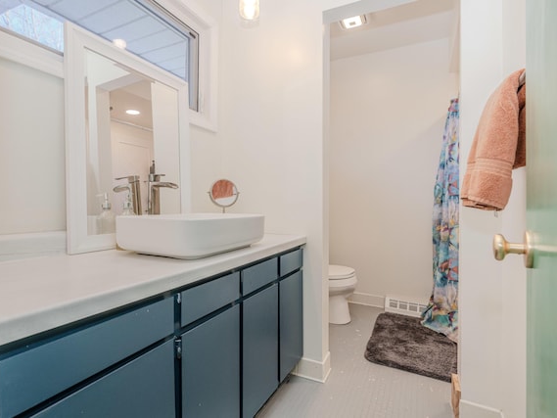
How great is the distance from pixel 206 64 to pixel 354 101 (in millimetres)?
1586

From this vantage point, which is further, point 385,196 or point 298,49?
point 385,196

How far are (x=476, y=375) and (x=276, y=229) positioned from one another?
4.08ft

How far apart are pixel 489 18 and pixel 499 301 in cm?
128

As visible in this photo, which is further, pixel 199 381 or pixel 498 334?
pixel 498 334

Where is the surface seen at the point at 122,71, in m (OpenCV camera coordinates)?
(-0.71, -0.63, 1.35)

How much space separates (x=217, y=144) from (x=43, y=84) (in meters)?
0.96

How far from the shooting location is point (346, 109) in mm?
2909

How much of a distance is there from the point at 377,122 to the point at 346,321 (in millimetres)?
1885

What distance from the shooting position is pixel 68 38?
1.14 meters

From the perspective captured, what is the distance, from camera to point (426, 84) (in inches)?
99.7

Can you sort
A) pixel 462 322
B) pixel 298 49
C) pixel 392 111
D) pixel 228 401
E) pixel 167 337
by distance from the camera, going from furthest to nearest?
pixel 392 111 > pixel 298 49 > pixel 462 322 > pixel 228 401 > pixel 167 337

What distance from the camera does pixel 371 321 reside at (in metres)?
2.45

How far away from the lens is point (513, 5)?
109cm

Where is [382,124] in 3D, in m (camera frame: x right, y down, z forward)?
(1.02, -0.82, 2.74)

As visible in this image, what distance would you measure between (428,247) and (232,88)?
2.15 metres

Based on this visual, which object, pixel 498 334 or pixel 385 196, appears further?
pixel 385 196

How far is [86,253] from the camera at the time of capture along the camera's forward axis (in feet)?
3.83

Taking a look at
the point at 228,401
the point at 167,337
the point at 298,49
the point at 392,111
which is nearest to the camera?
the point at 167,337

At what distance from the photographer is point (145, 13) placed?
1.54 metres

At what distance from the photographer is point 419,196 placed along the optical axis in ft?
8.49

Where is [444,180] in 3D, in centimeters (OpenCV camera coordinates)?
(134, -23, 223)

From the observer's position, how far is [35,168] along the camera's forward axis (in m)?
1.09
